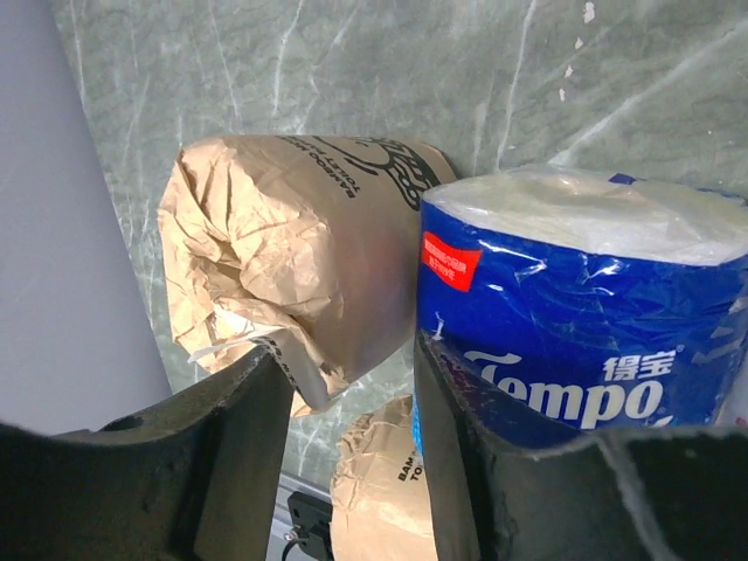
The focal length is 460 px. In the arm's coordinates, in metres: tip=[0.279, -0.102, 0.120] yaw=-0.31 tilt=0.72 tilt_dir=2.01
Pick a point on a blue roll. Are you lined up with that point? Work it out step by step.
Blue roll: at (584, 316)
Spot straight below the gripper: (397, 324)
Offset right in the picture ≈ 0.059 m
Offset up in the picture ≈ 0.020 m
Picture right, in the arm's axes = (cos(yaw), sin(yaw)) = (cos(-0.31), sin(-0.31)) = (0.952, -0.305)
Picture up, in the arm's axes = (-sin(yaw), cos(yaw)) = (0.305, 0.952)
Move = offset right × picture right + offset up × picture up = 0.059 × (0.952, -0.305) + 0.020 × (0.305, 0.952) = (0.062, 0.001) m
Target = tip + move = (0.279, -0.102) + (0.062, 0.001) = (0.341, -0.101) m
Distance to move = √(0.062² + 0.001²) = 0.062 m
Lined up (within 0.02 m)? 0.062 ≥ 0.02, so no
